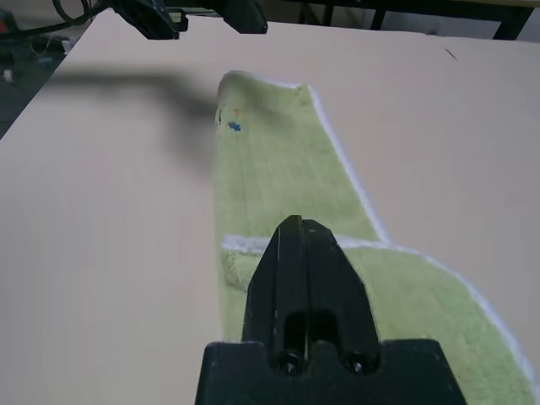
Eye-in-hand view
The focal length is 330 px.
**Question:** please estimate depth for pixel 294,95
Measure in m.
**Answer:** 0.354 m.

**Question:** Determine the distance from pixel 497,258 to pixel 294,95. Measure in m.
**Answer:** 0.236 m.

**Question:** Distance of pixel 169,108 from the lens? Measure in m.
**Answer:** 0.333 m.

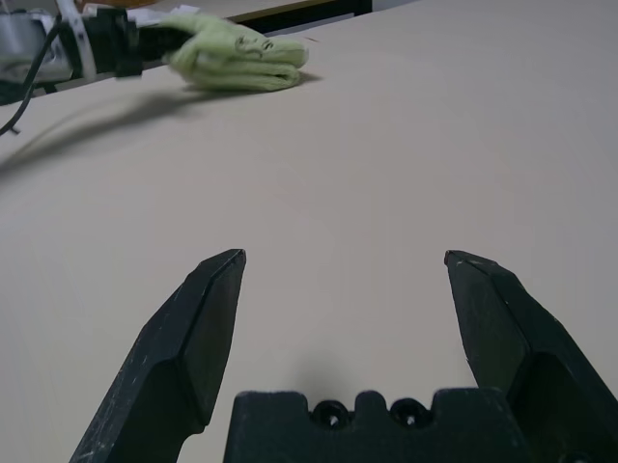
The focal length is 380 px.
**Question:** please estimate depth for pixel 314,313
Measure in m.
**Answer:** 0.173 m.

**Question:** Determine the distance from pixel 506,210 to pixel 229,324. Measure in m.
**Answer:** 0.180 m.

**Question:** Distance of pixel 506,210 from the lens? Measure in m.
**Answer:** 0.218 m.

